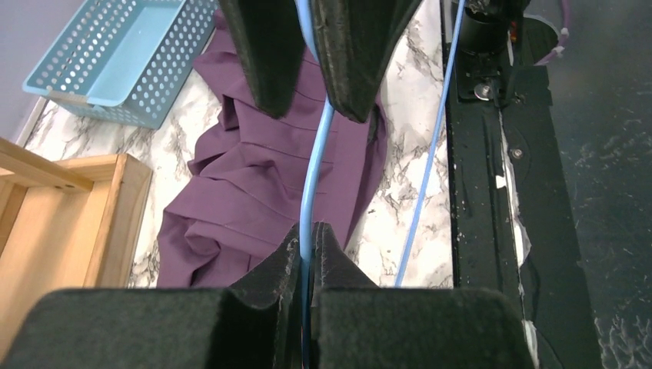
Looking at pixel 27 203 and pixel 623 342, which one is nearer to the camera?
pixel 623 342

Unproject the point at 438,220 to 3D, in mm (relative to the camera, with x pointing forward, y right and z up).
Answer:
(394, 130, -38)

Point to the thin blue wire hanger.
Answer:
(316, 169)

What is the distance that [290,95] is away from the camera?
0.423 feet

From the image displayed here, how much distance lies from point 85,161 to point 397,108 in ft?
1.458

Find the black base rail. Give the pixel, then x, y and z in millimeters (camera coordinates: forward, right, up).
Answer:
(492,154), at (413, 204, 43)

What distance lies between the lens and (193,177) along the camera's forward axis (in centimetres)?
42.0

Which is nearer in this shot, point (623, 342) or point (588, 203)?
point (623, 342)

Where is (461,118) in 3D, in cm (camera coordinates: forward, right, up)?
(44.1, 17.7, 9.3)

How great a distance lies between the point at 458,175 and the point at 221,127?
1.056 ft

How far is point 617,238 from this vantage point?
0.348m

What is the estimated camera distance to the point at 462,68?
0.460 m

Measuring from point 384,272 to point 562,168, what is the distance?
243 millimetres

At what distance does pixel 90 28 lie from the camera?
0.590 metres

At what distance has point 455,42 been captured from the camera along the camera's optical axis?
437mm

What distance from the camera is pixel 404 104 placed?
0.466m

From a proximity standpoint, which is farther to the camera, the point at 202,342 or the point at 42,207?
the point at 42,207

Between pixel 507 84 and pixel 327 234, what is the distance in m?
0.415

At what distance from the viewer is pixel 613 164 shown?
14.91 inches
